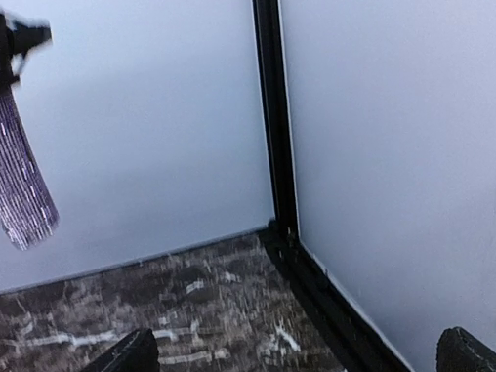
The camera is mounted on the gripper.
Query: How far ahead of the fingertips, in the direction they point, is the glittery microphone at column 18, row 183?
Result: 59 millimeters
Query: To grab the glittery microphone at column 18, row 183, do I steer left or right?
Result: left
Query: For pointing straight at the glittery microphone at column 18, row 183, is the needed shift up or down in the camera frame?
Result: up
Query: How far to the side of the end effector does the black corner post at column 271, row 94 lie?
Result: left by 38 millimeters
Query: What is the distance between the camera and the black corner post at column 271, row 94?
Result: 482 millimeters
